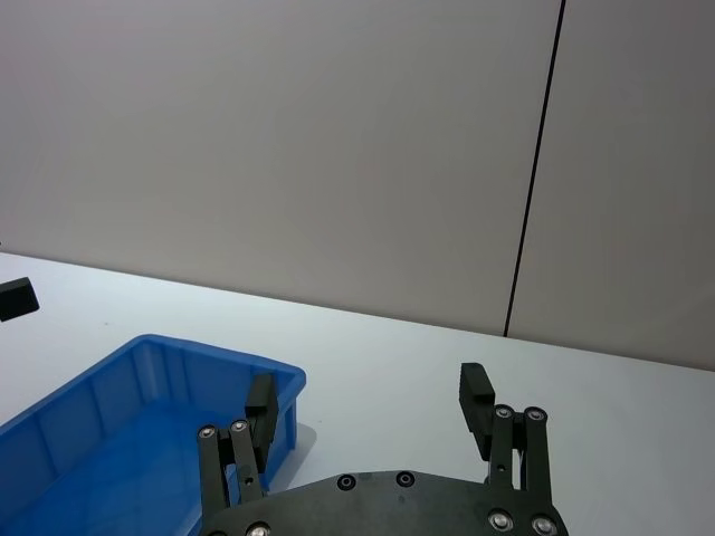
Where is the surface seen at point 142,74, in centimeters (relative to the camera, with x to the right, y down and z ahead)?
(-28.4, -25.9, 58.1)

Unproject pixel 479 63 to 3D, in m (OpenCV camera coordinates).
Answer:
(0.133, -0.220, 0.469)

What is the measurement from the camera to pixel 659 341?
0.514m

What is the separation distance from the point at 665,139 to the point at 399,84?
0.920 ft

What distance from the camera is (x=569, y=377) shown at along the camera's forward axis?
489mm

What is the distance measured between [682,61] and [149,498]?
601mm

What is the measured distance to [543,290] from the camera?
1.762 feet

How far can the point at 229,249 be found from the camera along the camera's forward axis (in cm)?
64.9

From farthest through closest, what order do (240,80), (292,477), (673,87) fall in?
(240,80), (673,87), (292,477)

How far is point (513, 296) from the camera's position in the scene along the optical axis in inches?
21.80

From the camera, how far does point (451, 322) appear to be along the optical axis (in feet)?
1.937

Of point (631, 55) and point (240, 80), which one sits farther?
point (240, 80)

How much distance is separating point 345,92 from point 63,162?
469 mm

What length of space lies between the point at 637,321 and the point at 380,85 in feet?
1.340

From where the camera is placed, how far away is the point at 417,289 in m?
0.588

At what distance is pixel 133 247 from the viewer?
2.289 feet

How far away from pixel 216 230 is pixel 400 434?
1.306 feet

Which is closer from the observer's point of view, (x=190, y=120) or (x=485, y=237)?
(x=485, y=237)

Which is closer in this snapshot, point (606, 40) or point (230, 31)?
point (606, 40)

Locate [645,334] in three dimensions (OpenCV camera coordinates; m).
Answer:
(0.343, 0.078, 0.517)

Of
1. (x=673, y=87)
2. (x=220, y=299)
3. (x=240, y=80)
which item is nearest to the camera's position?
(x=673, y=87)

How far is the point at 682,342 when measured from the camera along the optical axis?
506 mm

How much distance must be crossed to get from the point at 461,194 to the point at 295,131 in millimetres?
222
